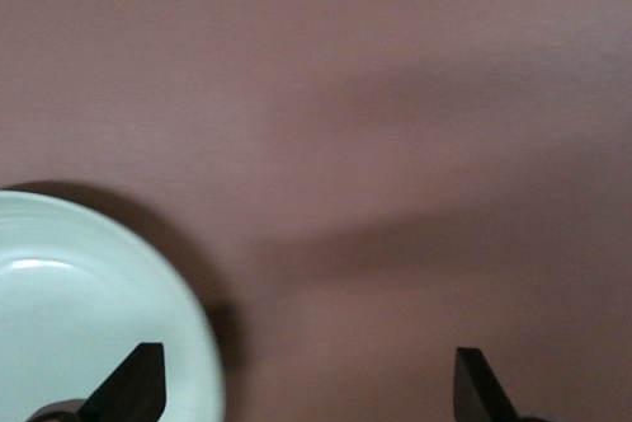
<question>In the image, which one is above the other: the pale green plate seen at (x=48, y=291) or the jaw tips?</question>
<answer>The pale green plate seen at (x=48, y=291)</answer>
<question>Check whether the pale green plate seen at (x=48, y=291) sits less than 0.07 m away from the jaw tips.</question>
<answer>No</answer>
